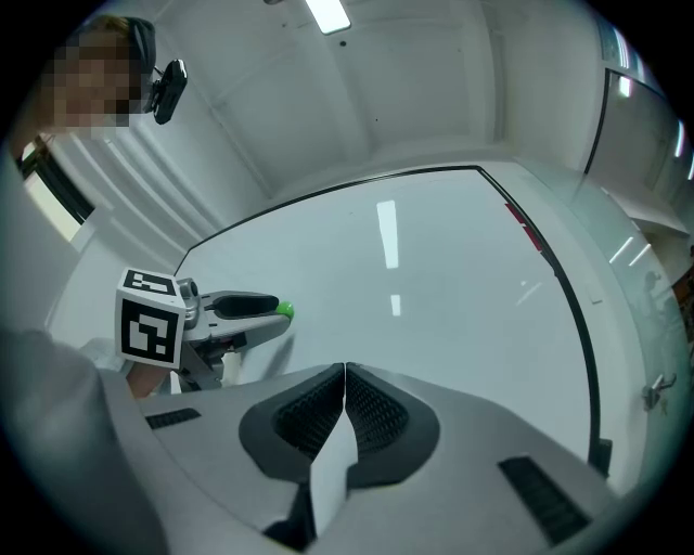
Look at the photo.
Of the point at [204, 363] and the point at [332, 136], nearest the camera position is the point at [204, 363].
The camera sees the point at [311, 362] at a depth of 19.3 cm.
In this image, the depth of the point at [337, 430] is roughly 14.2 cm.
